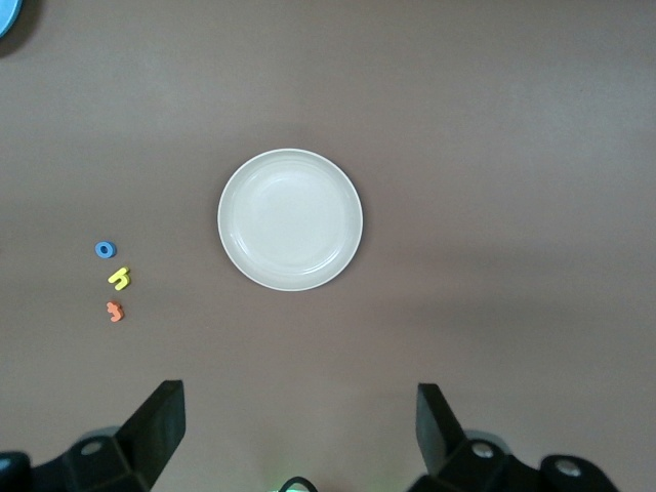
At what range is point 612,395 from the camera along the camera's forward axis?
624 mm

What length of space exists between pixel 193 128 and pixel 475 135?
38.6 cm

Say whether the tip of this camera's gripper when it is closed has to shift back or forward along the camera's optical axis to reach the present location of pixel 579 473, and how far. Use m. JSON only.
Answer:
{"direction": "back", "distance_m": 0.071}

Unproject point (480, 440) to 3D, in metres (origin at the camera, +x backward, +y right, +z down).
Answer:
(-0.109, 0.042, 0.054)

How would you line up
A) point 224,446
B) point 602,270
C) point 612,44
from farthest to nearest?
point 224,446
point 602,270
point 612,44

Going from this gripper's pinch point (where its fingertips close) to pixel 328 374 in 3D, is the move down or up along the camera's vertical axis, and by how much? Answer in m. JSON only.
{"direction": "down", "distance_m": 0.140}

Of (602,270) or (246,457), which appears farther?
(246,457)

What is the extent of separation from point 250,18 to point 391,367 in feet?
1.752

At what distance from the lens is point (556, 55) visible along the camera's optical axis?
517 mm

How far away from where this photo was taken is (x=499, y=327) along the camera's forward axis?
1.974ft

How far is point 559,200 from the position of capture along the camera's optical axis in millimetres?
559

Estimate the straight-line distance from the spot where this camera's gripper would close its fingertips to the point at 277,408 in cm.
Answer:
51.9

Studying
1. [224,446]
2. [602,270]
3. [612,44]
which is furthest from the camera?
[224,446]

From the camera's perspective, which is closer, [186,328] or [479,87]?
[479,87]

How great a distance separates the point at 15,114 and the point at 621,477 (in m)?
1.081

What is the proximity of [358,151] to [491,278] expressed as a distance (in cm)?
27.0

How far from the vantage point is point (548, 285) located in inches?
23.09

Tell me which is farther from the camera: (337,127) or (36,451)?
(36,451)

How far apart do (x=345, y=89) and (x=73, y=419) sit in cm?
67.6

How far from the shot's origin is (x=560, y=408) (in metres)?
0.631

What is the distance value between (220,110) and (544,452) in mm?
734

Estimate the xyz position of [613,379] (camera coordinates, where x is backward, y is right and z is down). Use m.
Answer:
(-0.618, 0.445, 0.208)

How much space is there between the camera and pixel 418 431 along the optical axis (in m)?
0.144

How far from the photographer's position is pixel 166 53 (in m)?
0.521

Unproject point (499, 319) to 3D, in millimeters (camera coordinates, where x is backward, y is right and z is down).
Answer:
(-599, 256, 109)

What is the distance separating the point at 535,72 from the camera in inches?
20.53

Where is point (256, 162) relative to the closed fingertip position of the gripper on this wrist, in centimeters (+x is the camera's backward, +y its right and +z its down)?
(-36.8, -8.8, -17.4)
